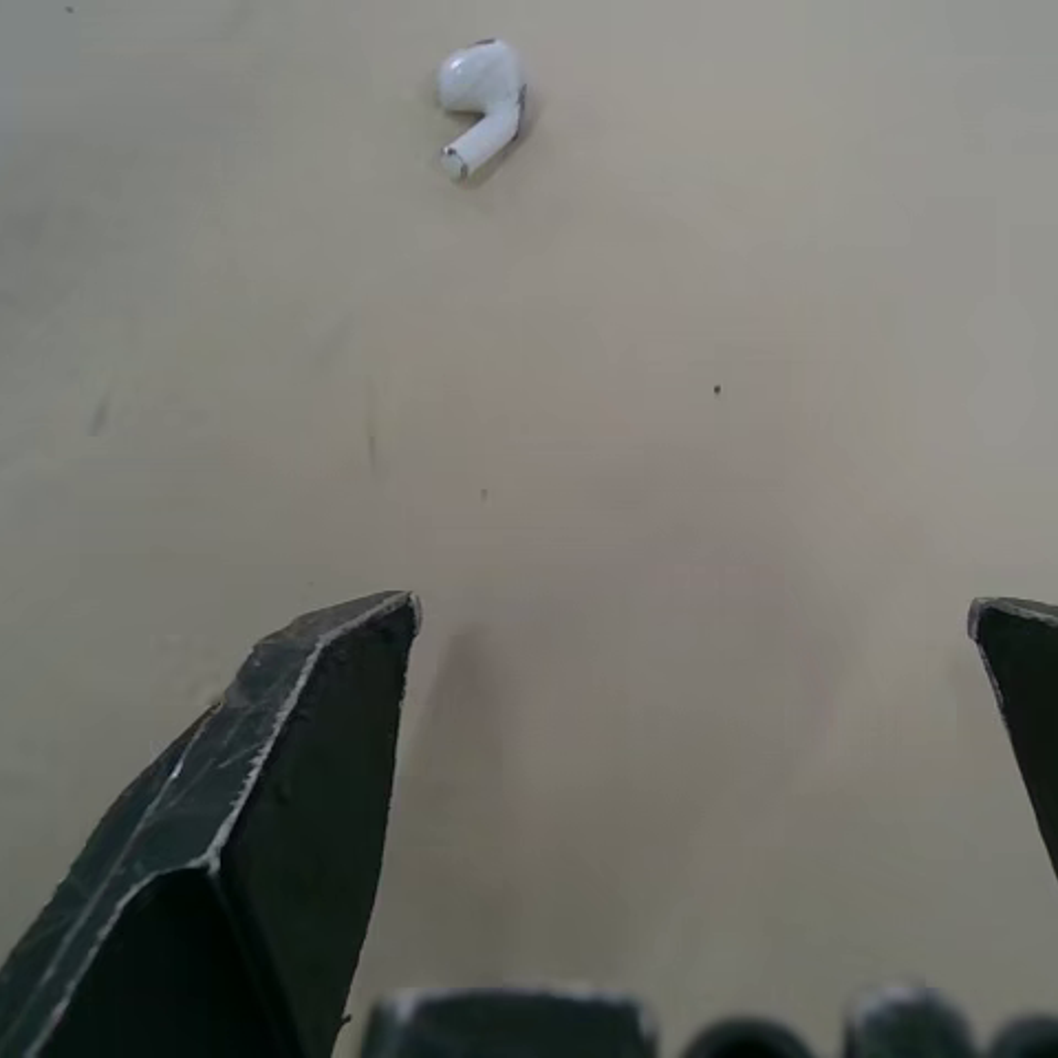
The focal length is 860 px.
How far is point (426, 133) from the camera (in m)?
0.167
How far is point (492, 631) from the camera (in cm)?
12.1
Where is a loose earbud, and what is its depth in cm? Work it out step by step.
Pixel: (477, 100)
Opposite edges: (476, 43), (487, 164)
Apparent size = √((487 − 476)² + (164 − 43)²) = 121 px
Real size ≈ 2.4 cm
Depth = focal length × real size ÷ apparent size = 860 × 2.4 ÷ 121 = 17.1 cm
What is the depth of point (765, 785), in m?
0.114
